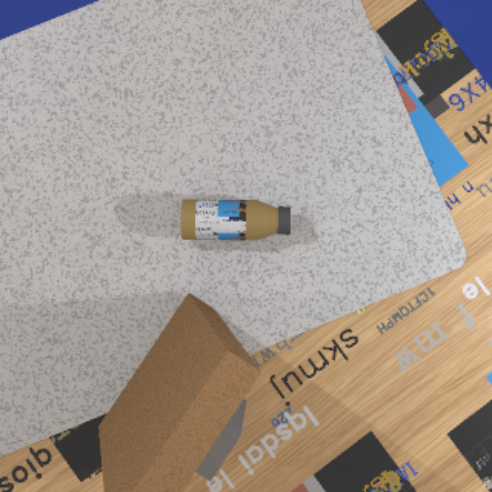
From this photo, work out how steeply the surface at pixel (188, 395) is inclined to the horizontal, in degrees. 73
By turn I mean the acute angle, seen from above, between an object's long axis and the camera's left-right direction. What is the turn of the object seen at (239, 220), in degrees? 1
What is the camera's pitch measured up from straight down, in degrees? 2
